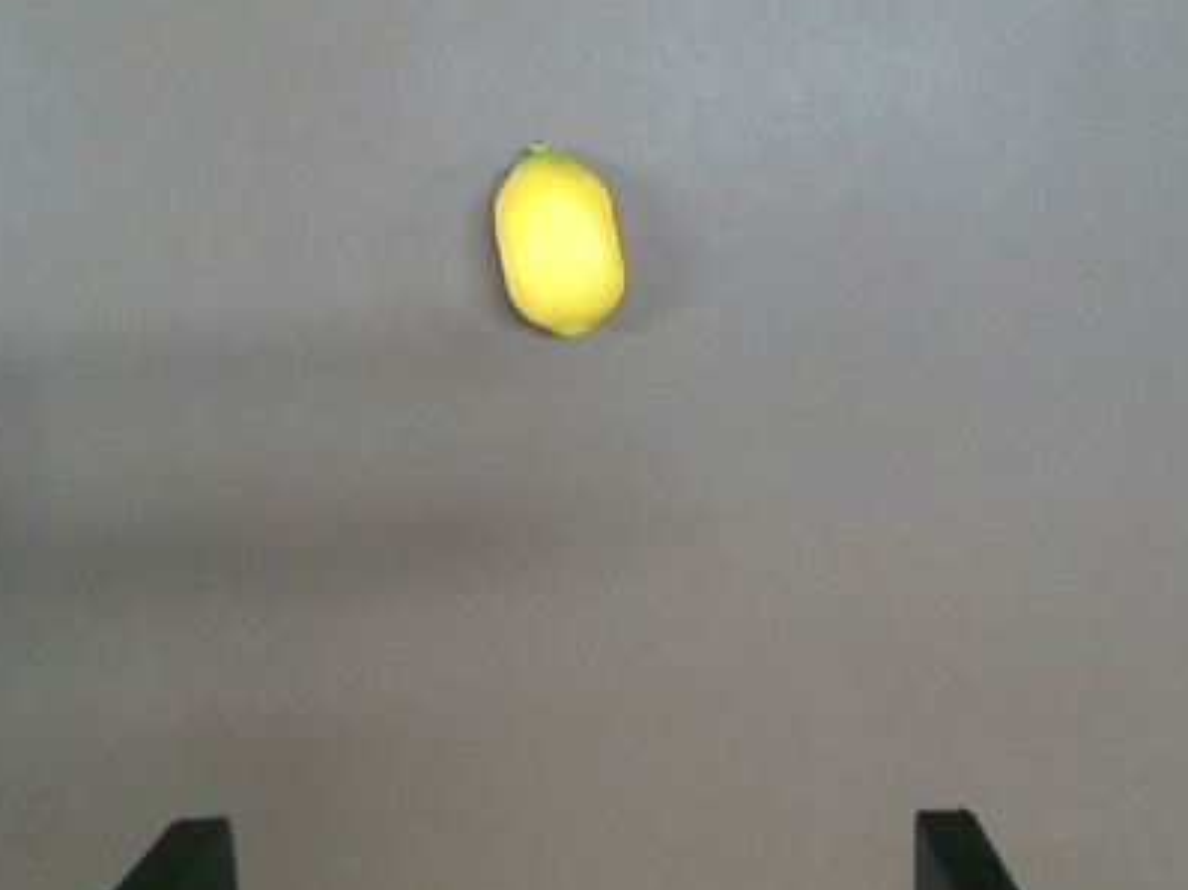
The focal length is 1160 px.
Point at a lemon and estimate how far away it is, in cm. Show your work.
Pixel: (559, 240)
Opposite edges: (538, 144), (576, 331)
Size in the image = √((576 - 538)² + (331 - 144)²) = 191 px
True size ≈ 9.0 cm
Distance = focal length × true size / size in the image = 1160 × 9.0 / 191 = 54.7 cm
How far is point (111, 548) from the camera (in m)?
0.615
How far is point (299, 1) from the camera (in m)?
0.560
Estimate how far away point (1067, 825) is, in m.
0.665
